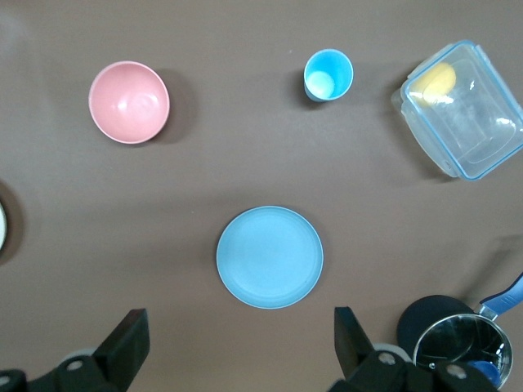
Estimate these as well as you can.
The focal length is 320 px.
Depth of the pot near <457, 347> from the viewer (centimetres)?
60.0 cm

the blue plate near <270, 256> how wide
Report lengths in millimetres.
207 mm

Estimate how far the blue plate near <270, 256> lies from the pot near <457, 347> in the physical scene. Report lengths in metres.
0.398 m

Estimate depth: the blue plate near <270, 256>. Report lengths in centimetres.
61.3 cm

